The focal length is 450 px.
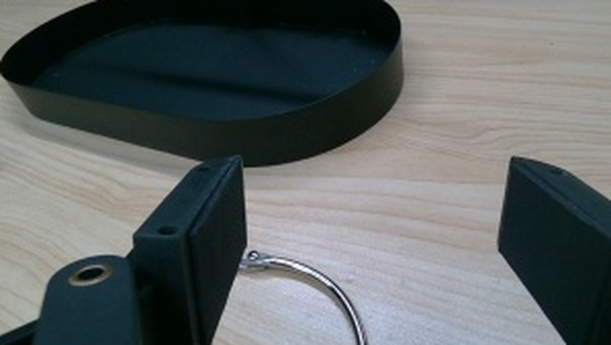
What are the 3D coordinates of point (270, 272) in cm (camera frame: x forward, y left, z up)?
(17.6, 1.3, -3.9)

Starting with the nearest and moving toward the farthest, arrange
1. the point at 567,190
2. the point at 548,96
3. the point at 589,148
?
the point at 567,190, the point at 589,148, the point at 548,96

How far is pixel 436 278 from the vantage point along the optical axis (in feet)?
0.52

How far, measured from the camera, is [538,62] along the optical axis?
0.25 m

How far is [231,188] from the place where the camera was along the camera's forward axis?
3.65 inches

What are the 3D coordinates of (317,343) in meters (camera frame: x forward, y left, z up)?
(0.150, -0.004, -0.058)

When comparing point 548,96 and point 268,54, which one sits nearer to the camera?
point 548,96

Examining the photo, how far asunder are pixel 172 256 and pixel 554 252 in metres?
0.07

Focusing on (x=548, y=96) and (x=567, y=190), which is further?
(x=548, y=96)

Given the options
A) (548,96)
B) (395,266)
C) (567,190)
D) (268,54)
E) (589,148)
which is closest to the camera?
(567,190)

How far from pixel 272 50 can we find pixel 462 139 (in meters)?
0.16

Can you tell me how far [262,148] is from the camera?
0.22 m

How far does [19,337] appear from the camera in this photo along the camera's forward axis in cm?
6.6

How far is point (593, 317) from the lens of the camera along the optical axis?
0.07m

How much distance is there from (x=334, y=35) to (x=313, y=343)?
228 mm

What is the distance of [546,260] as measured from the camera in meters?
0.08

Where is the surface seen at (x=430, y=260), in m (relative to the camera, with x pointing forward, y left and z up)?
(0.165, -0.047, -0.033)

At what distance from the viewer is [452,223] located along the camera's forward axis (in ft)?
0.58

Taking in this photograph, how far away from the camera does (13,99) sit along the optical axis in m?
0.34

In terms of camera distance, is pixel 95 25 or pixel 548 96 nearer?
pixel 548 96

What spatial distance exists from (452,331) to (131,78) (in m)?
0.28

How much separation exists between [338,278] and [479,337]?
2.11 inches

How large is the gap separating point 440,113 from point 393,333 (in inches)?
5.00
